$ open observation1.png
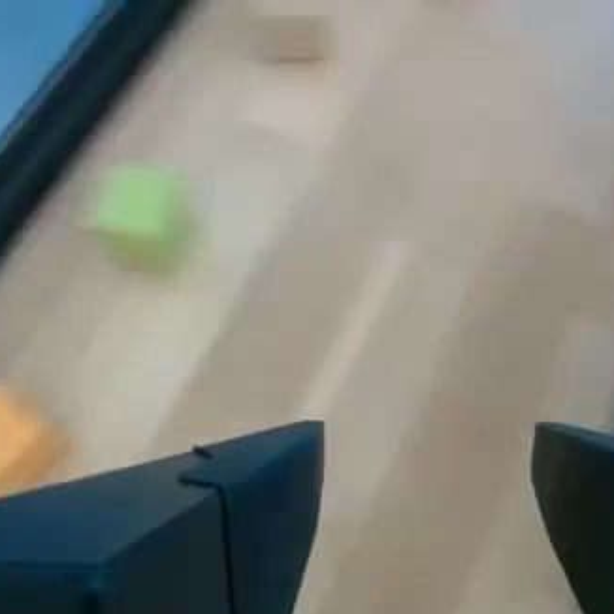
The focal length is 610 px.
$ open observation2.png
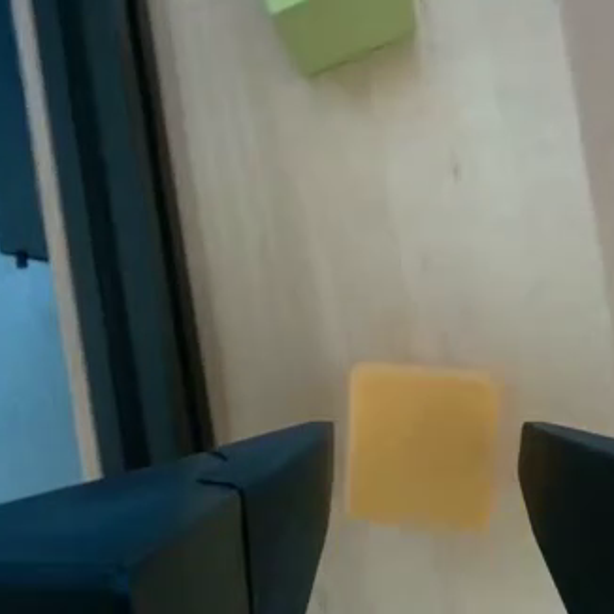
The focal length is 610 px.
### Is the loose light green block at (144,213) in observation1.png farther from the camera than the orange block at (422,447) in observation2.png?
yes

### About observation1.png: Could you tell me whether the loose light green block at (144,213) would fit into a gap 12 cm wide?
yes

